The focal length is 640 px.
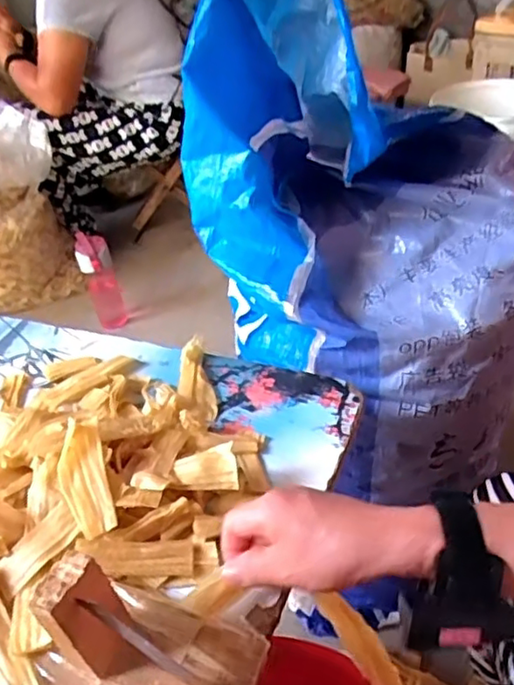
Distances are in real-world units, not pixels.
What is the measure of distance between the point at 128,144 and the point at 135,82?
13.2 cm

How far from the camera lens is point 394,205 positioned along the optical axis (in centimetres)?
68.3

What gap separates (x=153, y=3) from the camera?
1407 mm

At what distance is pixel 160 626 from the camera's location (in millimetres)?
379

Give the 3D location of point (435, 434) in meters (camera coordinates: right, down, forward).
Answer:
(0.194, 0.100, 0.677)

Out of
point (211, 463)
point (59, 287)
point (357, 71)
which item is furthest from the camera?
point (59, 287)

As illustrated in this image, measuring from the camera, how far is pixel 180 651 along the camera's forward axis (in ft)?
1.190

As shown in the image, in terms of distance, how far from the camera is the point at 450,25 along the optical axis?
194.2 cm

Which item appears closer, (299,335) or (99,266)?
(299,335)

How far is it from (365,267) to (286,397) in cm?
19.1

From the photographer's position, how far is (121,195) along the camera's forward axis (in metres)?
1.930

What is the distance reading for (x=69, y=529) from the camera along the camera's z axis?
0.428m

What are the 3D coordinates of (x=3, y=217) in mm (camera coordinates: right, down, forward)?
(-537, -264, 1395)

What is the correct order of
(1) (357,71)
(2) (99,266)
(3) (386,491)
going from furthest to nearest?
(2) (99,266) > (3) (386,491) > (1) (357,71)

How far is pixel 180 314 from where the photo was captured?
1.461 m

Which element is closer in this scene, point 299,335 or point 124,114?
point 299,335

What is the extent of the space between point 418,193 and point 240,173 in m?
0.189

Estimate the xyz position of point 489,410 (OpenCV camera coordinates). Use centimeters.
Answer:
(25.3, 7.4, 67.8)

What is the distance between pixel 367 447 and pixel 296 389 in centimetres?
16.5

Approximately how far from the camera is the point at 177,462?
47.3cm

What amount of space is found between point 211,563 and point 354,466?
0.314m

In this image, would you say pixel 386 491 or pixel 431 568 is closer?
pixel 431 568

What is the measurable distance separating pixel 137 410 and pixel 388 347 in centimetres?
23.9
